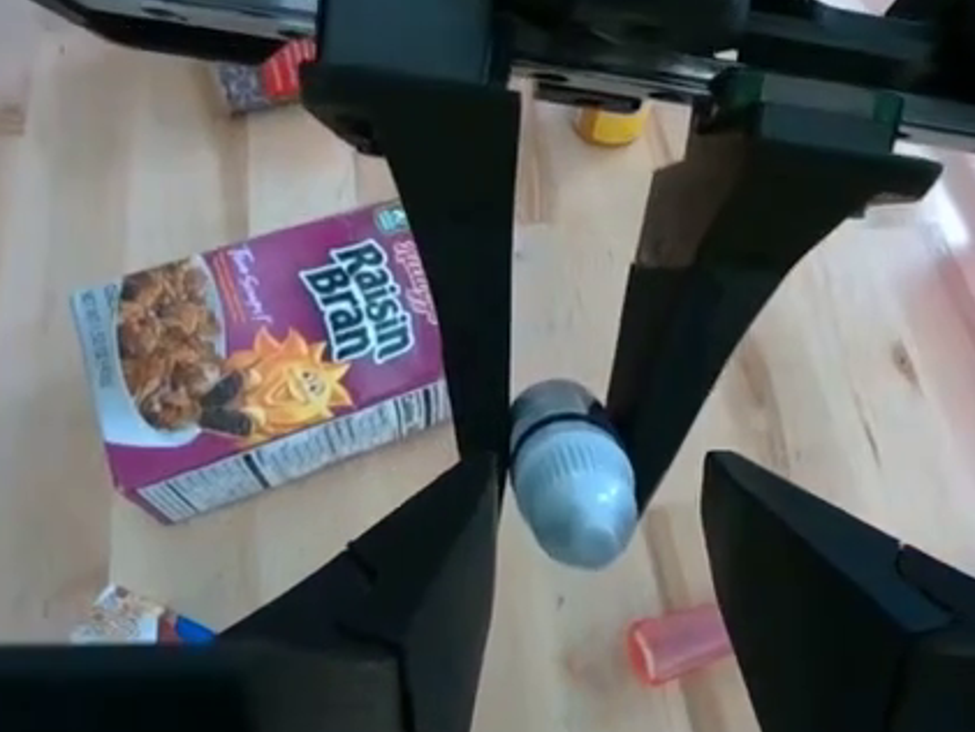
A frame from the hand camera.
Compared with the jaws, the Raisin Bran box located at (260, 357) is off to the left.
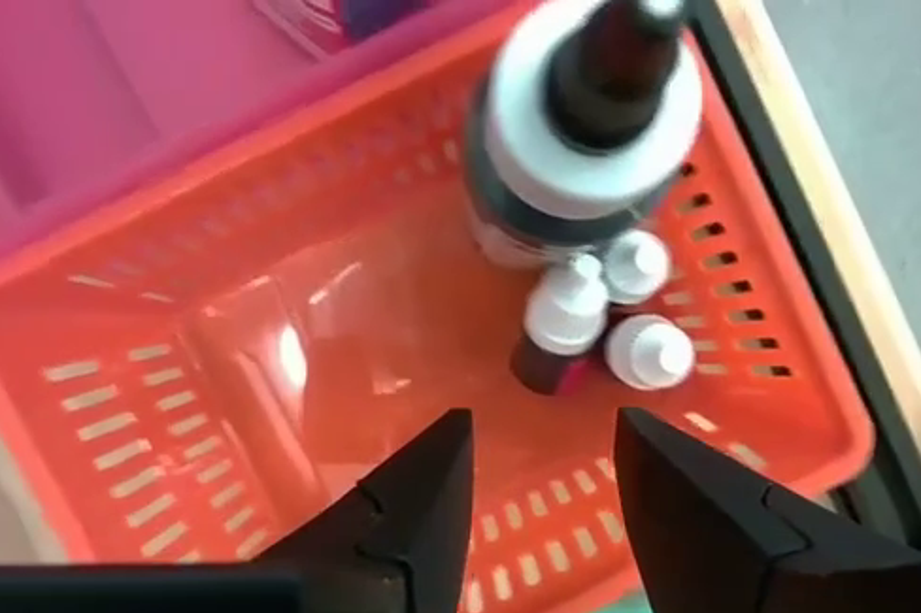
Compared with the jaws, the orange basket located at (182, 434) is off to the left.
